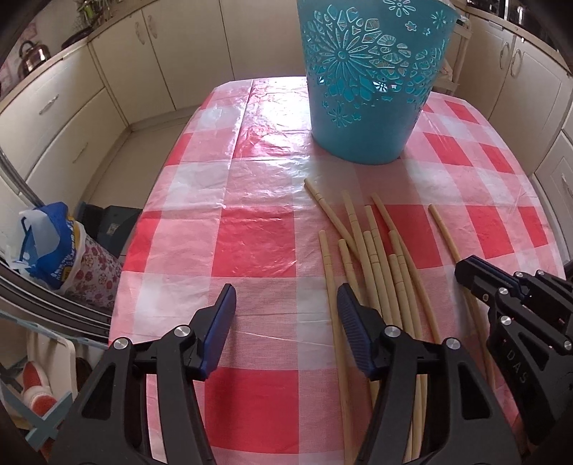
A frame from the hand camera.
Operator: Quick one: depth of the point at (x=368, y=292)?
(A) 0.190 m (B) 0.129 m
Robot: B
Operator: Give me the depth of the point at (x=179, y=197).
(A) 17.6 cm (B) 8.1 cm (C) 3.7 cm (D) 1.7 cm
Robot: A
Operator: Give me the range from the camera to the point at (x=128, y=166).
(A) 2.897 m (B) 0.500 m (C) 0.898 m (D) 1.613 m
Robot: C
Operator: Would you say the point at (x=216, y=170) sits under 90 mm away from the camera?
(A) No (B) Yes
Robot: A
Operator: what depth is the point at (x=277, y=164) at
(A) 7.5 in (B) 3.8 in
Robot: A
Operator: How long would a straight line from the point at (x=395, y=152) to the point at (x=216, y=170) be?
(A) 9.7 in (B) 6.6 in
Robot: B
